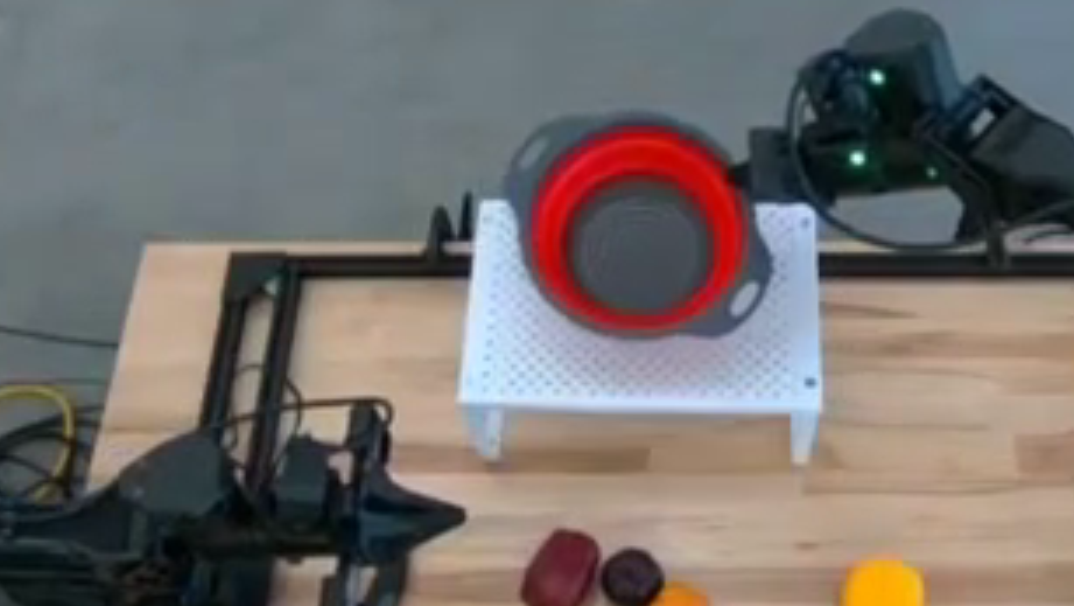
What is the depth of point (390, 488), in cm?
85.9
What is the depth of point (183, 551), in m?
0.866
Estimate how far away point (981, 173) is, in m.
0.780
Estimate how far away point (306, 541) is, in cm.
83.6
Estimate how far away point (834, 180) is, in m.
0.882
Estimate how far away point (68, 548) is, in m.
0.836
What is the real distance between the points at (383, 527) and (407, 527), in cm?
1.8
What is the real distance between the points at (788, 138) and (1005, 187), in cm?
16.7
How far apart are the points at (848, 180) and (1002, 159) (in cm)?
13.7
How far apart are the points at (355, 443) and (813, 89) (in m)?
0.452
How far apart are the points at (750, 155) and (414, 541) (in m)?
0.393
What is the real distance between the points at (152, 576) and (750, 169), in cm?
55.4
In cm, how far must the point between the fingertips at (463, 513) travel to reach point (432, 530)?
2.7
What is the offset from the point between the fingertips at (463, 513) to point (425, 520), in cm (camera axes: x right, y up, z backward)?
-2.7, -0.4, 1.1
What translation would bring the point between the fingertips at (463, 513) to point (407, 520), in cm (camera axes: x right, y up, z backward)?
-4.0, -0.4, 1.3
